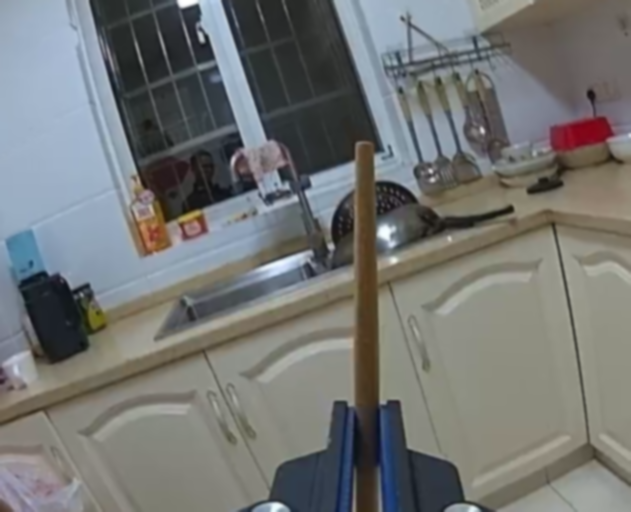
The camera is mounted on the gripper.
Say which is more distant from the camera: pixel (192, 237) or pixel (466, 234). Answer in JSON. {"answer": "pixel (192, 237)"}
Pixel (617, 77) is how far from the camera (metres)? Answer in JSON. {"answer_m": 1.41}
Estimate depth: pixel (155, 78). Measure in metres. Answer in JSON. {"answer_m": 1.62}
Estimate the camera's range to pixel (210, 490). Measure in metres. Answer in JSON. {"answer_m": 1.13}
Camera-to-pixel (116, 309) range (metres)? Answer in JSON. {"answer_m": 1.58}
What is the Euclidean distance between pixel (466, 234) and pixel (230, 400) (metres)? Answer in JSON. {"answer_m": 0.65}
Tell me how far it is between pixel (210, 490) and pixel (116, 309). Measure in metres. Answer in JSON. {"answer_m": 0.71}
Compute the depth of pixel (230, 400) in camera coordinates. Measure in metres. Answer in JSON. {"answer_m": 1.10}
